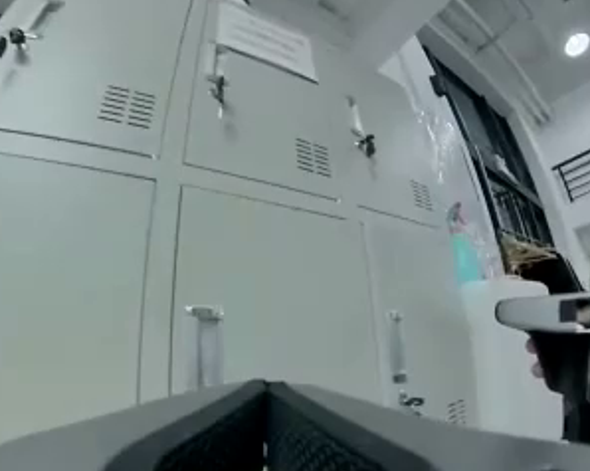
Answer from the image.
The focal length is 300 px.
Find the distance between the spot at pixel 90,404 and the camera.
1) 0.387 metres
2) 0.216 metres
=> 2) 0.216 metres
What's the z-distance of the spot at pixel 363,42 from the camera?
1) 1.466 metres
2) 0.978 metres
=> 1) 1.466 metres
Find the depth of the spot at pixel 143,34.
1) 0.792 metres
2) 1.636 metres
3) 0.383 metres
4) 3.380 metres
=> 3) 0.383 metres
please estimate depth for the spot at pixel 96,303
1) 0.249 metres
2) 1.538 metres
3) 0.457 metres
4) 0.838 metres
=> 1) 0.249 metres
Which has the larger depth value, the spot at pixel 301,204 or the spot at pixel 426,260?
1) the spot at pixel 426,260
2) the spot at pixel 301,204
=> 1) the spot at pixel 426,260
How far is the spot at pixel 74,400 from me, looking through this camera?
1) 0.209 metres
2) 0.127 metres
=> 1) 0.209 metres
